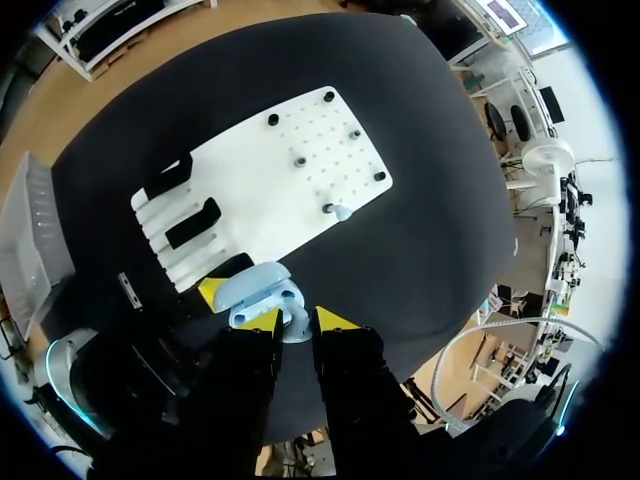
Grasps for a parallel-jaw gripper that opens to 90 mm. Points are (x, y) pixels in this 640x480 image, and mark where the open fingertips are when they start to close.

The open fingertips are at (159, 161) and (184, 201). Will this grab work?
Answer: Yes

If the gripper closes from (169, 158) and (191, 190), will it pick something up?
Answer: Yes

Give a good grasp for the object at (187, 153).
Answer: [[166, 163], [180, 194]]

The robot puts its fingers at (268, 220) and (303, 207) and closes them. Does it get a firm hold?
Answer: No

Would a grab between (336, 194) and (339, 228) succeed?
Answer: Yes

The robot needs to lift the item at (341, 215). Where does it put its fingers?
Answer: [[324, 226], [340, 199]]

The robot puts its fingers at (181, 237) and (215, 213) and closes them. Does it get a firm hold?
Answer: No

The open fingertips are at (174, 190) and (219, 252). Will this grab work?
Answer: No

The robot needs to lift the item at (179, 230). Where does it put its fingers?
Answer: [[168, 247], [231, 201]]

